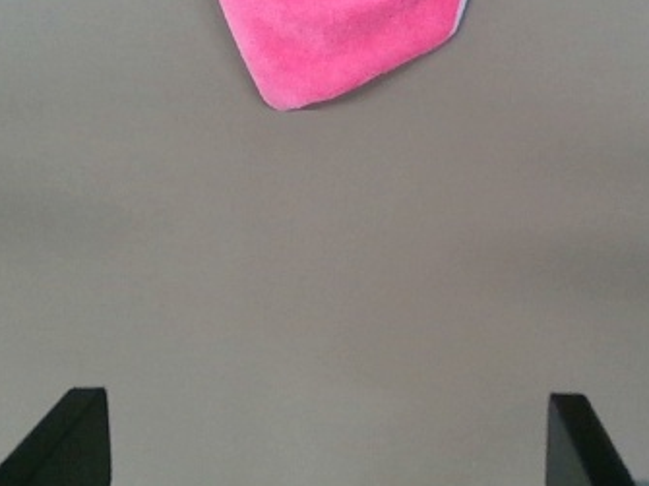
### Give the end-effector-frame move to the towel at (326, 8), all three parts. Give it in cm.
Left: 2.7 cm / up: 10.7 cm / forward: 39.2 cm

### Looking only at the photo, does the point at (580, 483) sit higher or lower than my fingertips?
Lower

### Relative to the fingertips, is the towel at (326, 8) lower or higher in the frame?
Higher

